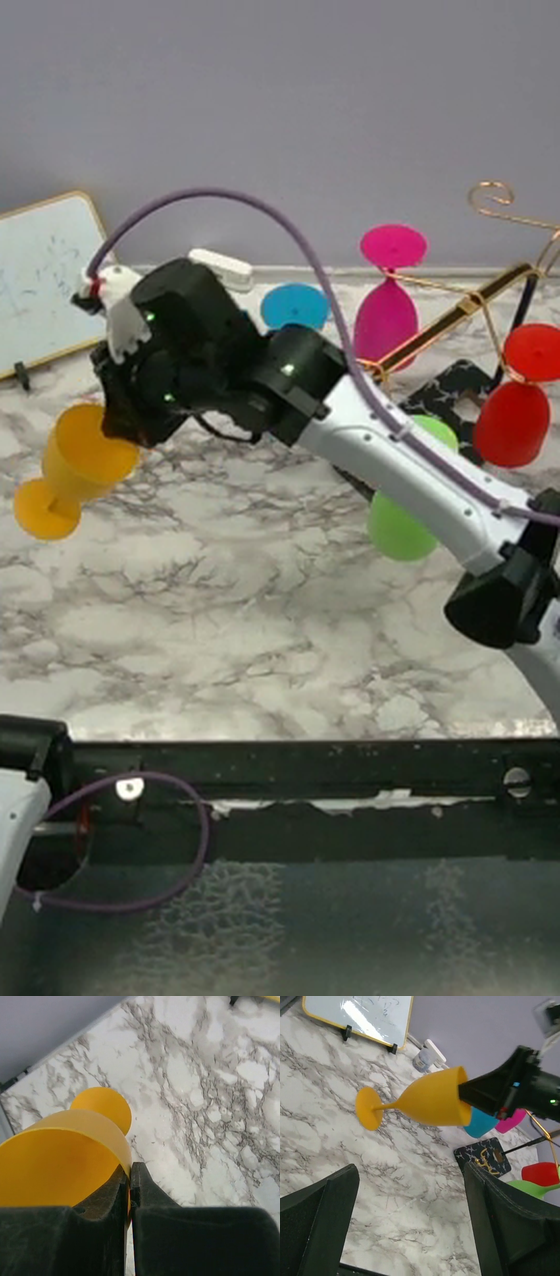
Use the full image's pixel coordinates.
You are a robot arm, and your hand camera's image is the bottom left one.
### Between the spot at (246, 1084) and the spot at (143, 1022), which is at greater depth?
the spot at (143, 1022)

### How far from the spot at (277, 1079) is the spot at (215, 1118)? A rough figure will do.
approximately 12 centimetres

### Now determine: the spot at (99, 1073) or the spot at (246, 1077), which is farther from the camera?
the spot at (99, 1073)

